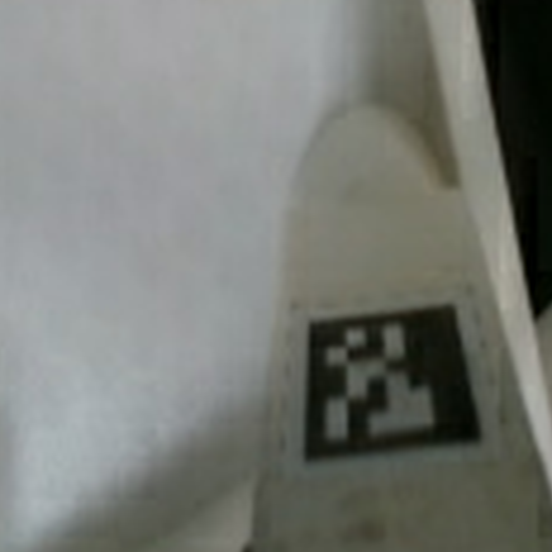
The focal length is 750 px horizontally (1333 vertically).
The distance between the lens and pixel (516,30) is 13.9 cm.
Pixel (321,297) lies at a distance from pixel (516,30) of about 5.8 cm.
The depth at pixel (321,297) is 10.6 cm.
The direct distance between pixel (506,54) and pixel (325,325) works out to 6.1 cm.
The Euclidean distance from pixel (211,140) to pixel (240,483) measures 4.4 cm.
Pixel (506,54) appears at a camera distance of 14.0 cm.
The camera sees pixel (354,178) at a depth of 14.6 cm.
